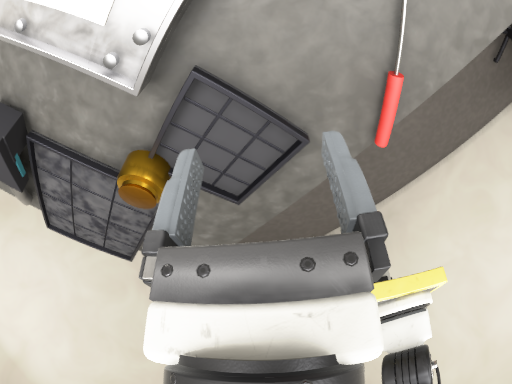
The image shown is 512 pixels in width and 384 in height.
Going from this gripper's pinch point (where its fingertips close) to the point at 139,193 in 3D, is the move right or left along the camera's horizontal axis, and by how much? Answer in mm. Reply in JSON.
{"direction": "left", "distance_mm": 211}

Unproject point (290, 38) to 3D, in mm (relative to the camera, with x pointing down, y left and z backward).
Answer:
(-207, -47, -268)

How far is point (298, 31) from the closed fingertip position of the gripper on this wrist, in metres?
0.238

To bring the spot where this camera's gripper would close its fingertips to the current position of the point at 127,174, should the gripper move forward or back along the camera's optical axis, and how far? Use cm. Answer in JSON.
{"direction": "forward", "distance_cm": 24.7}

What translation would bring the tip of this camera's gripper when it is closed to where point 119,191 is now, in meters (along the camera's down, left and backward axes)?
(0.022, 0.255, -0.258)

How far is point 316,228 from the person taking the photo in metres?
2.123

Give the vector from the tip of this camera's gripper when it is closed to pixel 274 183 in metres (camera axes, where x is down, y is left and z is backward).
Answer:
(0.005, -0.037, -0.370)

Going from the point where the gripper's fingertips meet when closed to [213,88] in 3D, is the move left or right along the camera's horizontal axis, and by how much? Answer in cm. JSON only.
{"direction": "left", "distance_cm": 6.1}

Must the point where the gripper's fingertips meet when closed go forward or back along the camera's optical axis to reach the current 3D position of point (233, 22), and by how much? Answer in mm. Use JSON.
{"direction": "forward", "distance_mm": 122}

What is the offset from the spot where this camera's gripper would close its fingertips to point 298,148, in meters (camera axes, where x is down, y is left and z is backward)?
(-0.051, -0.070, -0.263)

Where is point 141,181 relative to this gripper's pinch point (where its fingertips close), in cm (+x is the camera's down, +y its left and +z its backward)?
(0.4, 20.6, -25.7)

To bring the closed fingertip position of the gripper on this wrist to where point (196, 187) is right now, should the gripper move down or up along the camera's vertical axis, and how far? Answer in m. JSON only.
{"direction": "down", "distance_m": 0.021}

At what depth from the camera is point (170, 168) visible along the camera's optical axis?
442 mm

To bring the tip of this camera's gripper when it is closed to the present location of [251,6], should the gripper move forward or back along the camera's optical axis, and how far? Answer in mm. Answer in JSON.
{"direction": "forward", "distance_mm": 105}

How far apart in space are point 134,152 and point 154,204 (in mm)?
108

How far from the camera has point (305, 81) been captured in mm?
320

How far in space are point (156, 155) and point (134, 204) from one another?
0.107 metres

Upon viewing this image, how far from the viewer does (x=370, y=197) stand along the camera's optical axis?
0.087m

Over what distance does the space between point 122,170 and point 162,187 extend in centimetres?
8.4

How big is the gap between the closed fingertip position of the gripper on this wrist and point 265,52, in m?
0.231
